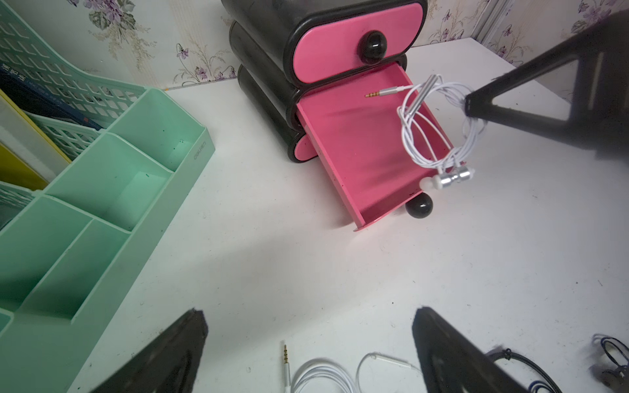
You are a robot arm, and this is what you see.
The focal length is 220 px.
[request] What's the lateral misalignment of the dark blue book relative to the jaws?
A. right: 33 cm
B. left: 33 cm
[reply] B
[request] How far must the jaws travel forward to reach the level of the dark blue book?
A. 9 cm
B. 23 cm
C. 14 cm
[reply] B
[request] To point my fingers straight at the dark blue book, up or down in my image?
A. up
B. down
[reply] A
